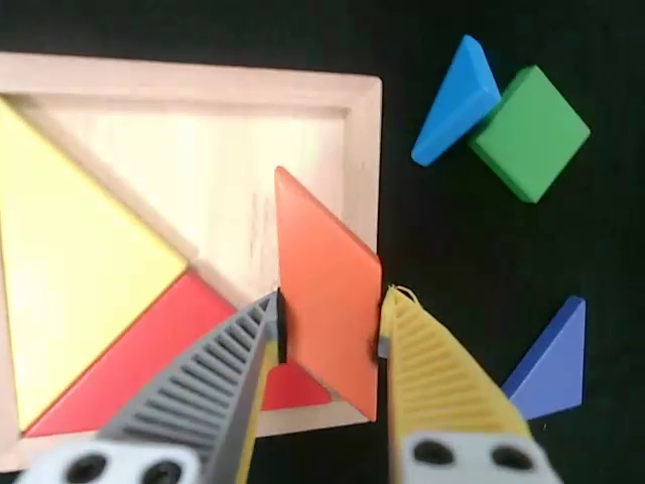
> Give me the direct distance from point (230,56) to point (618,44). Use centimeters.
14.8
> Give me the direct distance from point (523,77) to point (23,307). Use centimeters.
18.3
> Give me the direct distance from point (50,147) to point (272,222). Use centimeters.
6.9
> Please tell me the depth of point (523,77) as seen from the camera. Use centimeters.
16.8
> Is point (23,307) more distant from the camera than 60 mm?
yes
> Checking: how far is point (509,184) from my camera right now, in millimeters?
175
